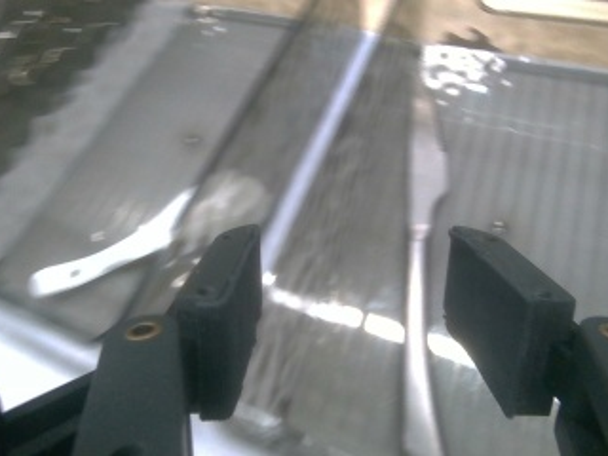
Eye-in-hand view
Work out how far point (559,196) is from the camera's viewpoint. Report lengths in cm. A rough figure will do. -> approximately 22 cm
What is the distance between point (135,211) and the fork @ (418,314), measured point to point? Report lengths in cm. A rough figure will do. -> approximately 18 cm
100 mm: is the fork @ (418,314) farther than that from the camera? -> yes
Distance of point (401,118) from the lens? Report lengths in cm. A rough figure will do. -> approximately 25 cm
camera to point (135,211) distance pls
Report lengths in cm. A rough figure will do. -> approximately 25 cm
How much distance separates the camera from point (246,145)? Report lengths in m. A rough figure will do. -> approximately 0.18 m
